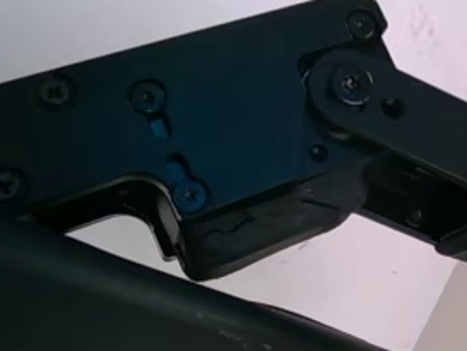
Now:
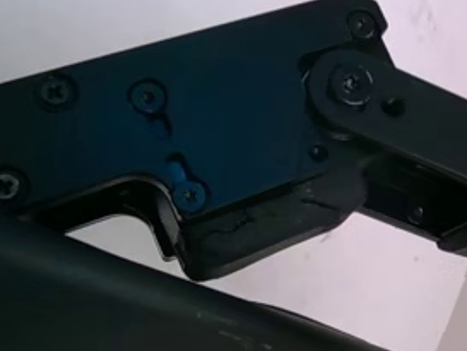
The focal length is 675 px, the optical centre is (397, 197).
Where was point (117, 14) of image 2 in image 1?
out of view
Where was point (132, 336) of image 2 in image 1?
on the gripper
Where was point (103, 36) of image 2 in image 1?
[97, 20]
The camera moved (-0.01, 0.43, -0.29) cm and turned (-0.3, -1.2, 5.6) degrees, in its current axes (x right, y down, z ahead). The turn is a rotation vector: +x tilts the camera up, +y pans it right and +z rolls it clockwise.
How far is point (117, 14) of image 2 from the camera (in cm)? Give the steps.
Match in image 1: out of view, so can't triangulate
Depth by eye ≈ 22.3 cm
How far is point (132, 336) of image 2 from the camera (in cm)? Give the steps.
Match in image 1: it moves with the camera, so can't triangulate
Depth by eye ≈ 6.0 cm
